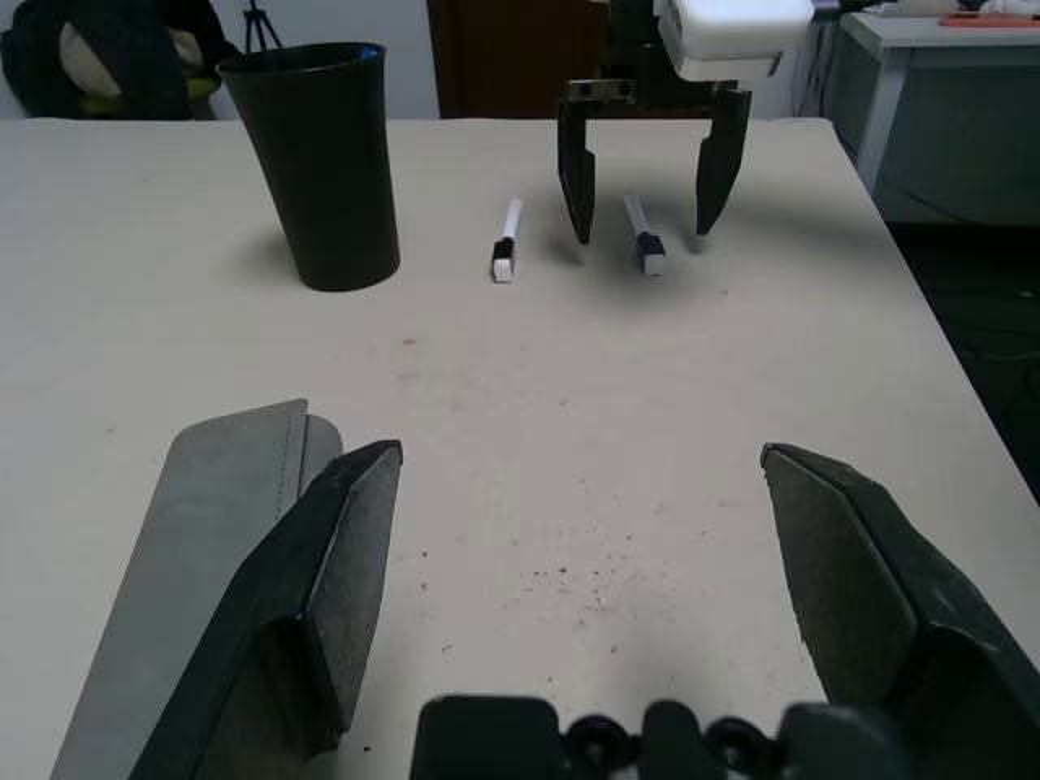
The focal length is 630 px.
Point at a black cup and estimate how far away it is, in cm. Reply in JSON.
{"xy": [309, 101], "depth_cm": 28.7}
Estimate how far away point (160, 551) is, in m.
0.176
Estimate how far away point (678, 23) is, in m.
0.229
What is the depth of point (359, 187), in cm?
32.5
